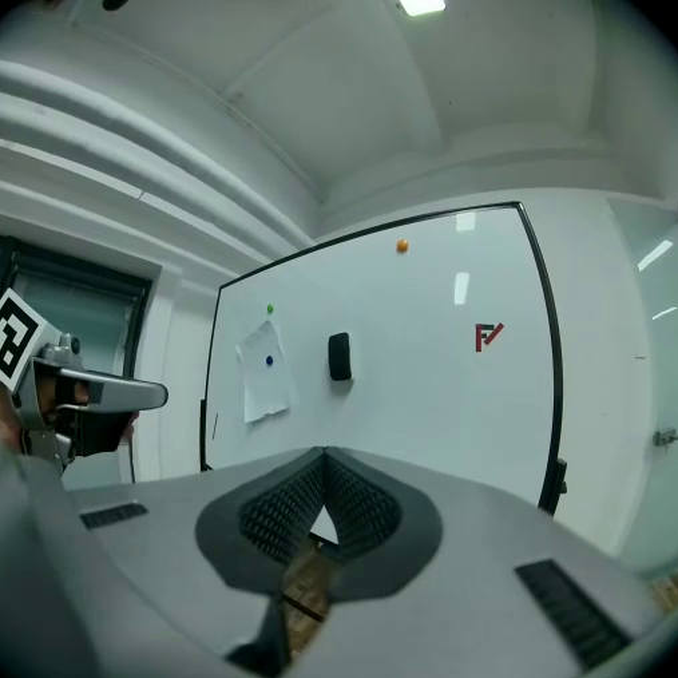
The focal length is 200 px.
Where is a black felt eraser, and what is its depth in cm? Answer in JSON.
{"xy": [340, 343], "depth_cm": 47.7}
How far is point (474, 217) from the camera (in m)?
0.370
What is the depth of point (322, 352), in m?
0.547
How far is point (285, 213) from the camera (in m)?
1.570
